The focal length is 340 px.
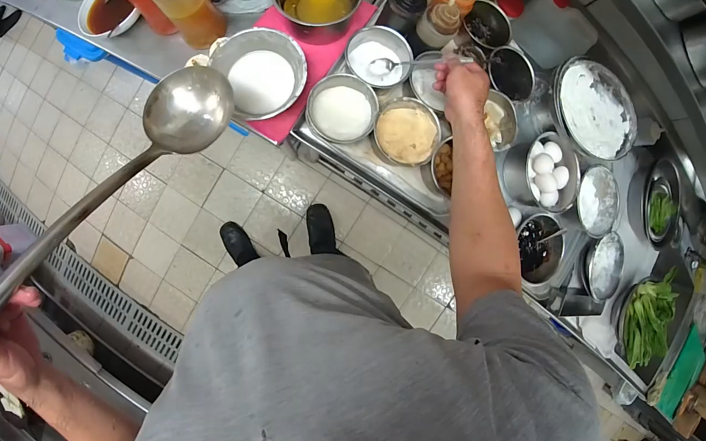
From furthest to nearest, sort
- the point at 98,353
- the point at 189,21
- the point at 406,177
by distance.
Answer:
the point at 98,353
the point at 406,177
the point at 189,21

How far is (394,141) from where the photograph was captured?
627 mm

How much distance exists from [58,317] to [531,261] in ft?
7.589

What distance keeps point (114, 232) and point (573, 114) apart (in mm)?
1999

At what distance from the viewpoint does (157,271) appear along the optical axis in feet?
5.028

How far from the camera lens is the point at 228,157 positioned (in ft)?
4.897

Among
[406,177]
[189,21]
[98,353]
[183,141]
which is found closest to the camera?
[183,141]

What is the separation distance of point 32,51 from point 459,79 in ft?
9.432

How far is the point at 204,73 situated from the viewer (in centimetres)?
37.2

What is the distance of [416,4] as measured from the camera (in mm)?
478

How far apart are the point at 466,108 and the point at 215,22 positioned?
0.469m

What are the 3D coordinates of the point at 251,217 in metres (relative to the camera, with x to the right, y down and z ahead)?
(-0.472, -0.016, 1.549)

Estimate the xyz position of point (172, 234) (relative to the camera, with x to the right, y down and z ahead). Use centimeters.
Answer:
(-88.5, 7.0, 151.3)

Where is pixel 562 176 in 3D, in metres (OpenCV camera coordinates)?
(0.459, -0.092, 0.634)

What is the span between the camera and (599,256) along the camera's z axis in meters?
0.766

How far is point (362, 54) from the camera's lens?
60.9 cm

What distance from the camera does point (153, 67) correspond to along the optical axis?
1.995 ft

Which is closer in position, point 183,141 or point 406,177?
point 183,141

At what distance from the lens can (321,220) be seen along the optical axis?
1527 millimetres

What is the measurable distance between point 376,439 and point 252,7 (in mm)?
738

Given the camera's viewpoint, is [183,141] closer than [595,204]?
Yes

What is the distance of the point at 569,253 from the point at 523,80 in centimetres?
45.3
